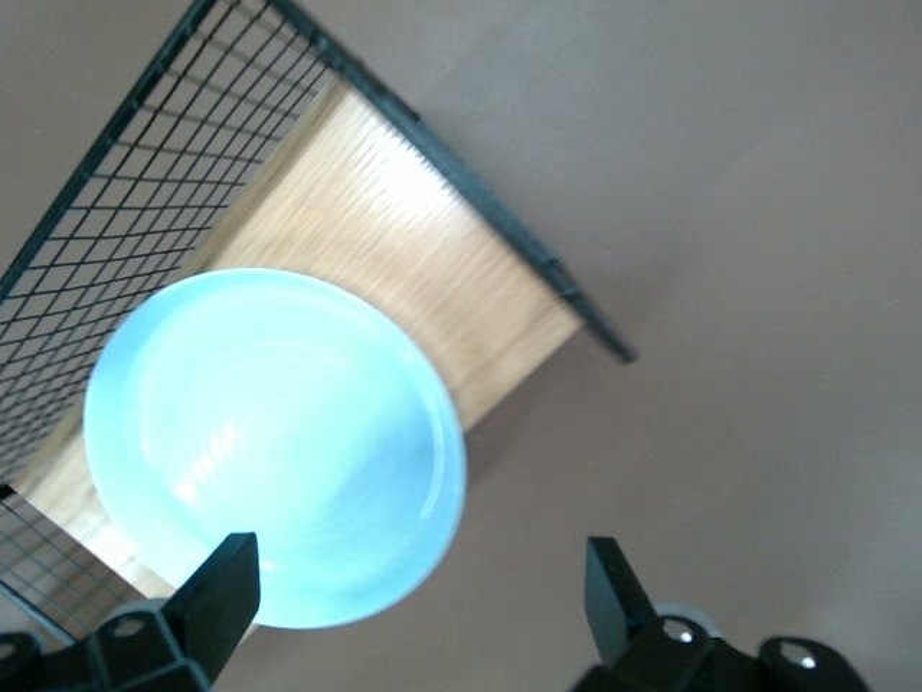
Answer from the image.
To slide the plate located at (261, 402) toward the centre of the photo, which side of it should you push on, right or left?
Left
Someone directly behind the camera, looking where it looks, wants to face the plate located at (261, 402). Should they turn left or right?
Left
